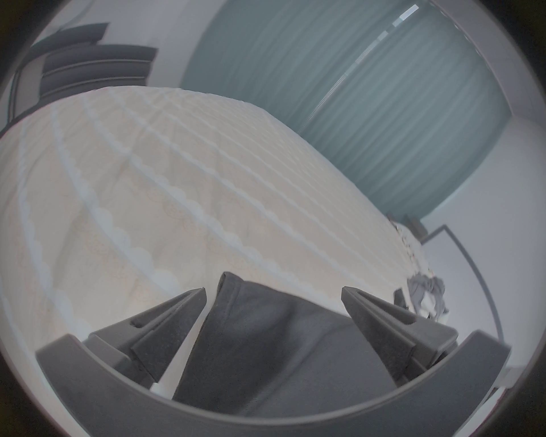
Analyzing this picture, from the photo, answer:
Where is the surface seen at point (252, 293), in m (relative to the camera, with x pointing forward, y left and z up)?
(0.129, 0.020, -0.070)

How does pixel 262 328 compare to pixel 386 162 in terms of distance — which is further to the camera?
pixel 386 162

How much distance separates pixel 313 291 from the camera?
18.6cm

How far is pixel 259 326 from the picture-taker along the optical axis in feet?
0.367

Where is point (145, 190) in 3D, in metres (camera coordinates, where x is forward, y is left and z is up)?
(0.134, 0.144, 0.032)

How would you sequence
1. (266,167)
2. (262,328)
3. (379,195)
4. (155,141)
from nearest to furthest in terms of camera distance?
(262,328), (155,141), (266,167), (379,195)

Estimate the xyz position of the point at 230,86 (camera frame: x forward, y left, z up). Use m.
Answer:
(1.221, 0.459, 1.425)

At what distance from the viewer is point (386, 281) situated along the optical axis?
0.347 metres

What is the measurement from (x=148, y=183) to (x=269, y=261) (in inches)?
6.92

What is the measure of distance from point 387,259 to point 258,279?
0.552 m

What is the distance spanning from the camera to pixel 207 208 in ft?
0.567

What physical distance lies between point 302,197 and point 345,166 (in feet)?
4.150

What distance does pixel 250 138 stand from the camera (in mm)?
410

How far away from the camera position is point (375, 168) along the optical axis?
1.247m

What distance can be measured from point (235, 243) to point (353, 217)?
48.3 centimetres

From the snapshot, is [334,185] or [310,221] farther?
[334,185]

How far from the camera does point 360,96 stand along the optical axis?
3.139 ft

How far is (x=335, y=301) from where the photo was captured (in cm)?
19.6

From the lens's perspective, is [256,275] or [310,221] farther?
[310,221]

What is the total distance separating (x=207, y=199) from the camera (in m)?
0.181

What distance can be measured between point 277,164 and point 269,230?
0.236m

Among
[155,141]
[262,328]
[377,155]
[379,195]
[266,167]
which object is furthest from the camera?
[379,195]

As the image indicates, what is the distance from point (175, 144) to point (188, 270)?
0.214 meters
